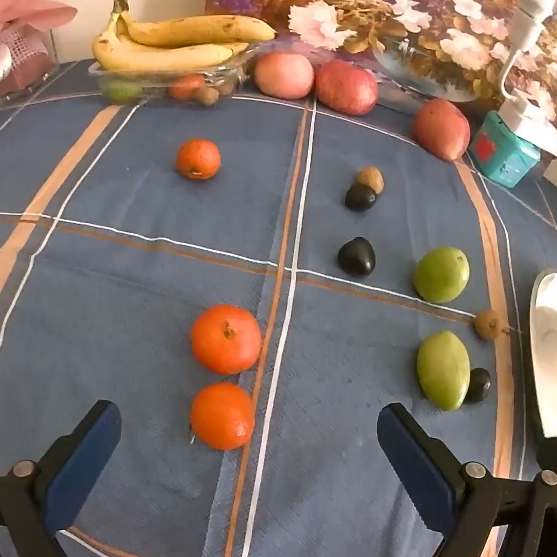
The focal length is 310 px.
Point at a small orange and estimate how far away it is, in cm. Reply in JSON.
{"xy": [222, 415], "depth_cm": 14.9}
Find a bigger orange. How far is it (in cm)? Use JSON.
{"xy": [225, 336], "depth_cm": 16.3}
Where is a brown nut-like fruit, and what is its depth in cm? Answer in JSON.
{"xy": [371, 177], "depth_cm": 23.8}
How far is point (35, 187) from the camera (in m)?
0.23
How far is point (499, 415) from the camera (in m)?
0.18
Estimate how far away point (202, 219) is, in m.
0.23
